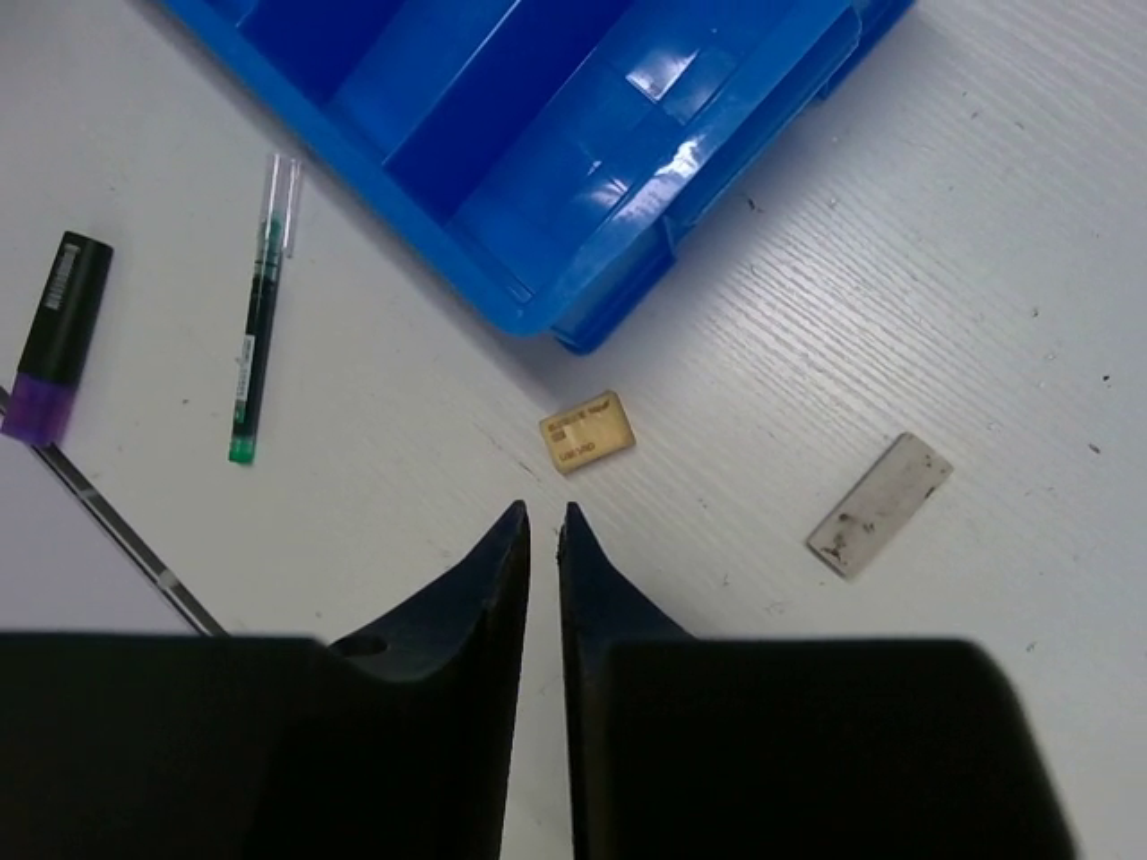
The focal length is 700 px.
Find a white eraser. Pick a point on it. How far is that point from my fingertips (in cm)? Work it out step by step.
Where the fingertips would meet: pixel (544, 518), depth ~ 14.9 cm
White eraser: pixel (879, 507), depth ~ 25.2 cm
Forward = object depth - fingertip depth = 25.2 - 14.9 = 10.3 cm
Right of the fingertips ~ 11.6 cm
Down from the fingertips ~ 0.8 cm
Distance = sqrt(forward**2 + right**2 + down**2) = sqrt(10.3**2 + 11.6**2 + 0.8**2) = 15.5 cm
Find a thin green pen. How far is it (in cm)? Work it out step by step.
Position in the image: (260, 359)
Edge pixels: (243, 465), (287, 158)
Apparent span = sqrt((287 - 243)**2 + (465 - 158)**2) = 310 px
True span ~ 14.3 cm
Distance = focal length * true span / apparent span = 700 * 14.3 / 310 = 32.3 cm
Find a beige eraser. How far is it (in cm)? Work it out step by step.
Position in the image: (586, 432)
Edge pixels: (546, 450), (625, 416)
Apparent span = sqrt((625 - 546)**2 + (450 - 416)**2) = 86 px
True span ~ 3.4 cm
Distance = focal length * true span / apparent span = 700 * 3.4 / 86 = 27.7 cm
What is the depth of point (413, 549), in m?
0.31
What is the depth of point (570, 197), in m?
0.29
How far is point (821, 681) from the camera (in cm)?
3.2
